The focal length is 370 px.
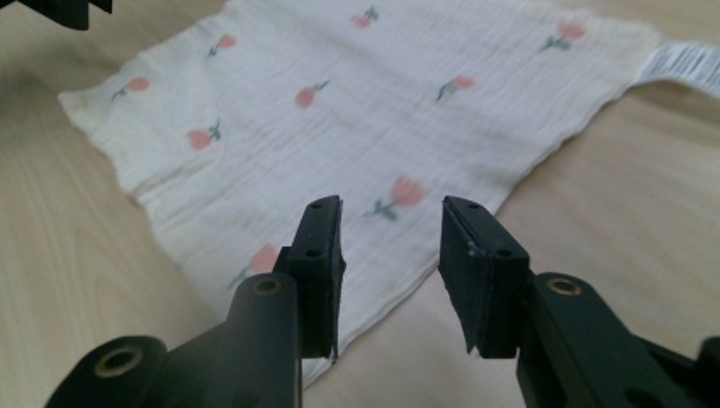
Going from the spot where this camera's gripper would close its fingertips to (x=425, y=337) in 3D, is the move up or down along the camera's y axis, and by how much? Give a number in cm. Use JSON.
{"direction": "down", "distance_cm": 4.6}

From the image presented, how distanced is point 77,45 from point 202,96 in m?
0.180

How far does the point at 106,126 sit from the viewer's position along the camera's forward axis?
253 millimetres

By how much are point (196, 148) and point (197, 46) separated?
4.46 inches

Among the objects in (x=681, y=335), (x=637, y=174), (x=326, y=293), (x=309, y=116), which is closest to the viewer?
(x=326, y=293)

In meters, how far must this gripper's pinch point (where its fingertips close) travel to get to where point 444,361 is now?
0.063

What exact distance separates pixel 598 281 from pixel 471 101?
0.112 m

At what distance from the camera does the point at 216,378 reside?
5.1cm

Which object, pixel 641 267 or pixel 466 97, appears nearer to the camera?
pixel 641 267

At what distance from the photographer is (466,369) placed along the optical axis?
0.446 ft

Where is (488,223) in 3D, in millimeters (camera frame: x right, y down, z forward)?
(29, 5, 84)

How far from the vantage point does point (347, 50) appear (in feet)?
0.820

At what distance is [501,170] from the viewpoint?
0.586 feet

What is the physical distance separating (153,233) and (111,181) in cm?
5.9

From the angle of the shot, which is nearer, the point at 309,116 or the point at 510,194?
the point at 510,194

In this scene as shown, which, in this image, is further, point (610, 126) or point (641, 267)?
point (610, 126)

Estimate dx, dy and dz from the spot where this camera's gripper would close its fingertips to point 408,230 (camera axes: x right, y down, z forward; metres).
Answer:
(0.014, 0.006, 0.058)

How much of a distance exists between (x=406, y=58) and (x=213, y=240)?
0.160 m

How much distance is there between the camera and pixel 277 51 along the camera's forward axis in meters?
0.263

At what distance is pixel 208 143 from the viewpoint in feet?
0.729

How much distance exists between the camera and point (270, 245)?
0.178 meters

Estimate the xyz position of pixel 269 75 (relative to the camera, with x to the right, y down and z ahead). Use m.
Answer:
(-0.061, -0.087, 0.250)

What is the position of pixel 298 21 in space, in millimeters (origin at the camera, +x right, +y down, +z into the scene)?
(-47, -139, 280)

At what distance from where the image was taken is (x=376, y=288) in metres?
0.158

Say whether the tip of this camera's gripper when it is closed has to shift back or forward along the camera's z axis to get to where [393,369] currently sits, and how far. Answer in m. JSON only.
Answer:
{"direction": "forward", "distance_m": 0.028}

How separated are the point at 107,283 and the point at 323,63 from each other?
0.588ft

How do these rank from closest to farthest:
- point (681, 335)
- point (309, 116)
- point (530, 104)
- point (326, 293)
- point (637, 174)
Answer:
point (326, 293), point (681, 335), point (637, 174), point (530, 104), point (309, 116)
